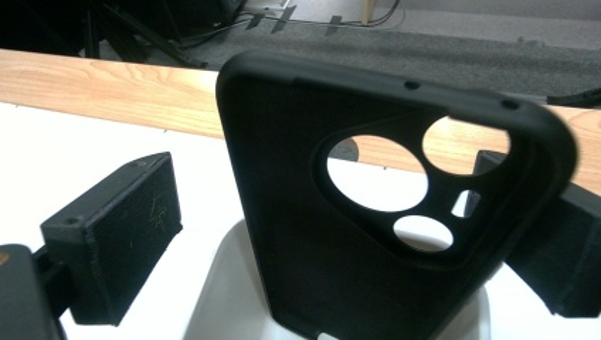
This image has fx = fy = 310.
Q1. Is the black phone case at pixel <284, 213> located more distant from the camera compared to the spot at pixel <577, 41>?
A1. no

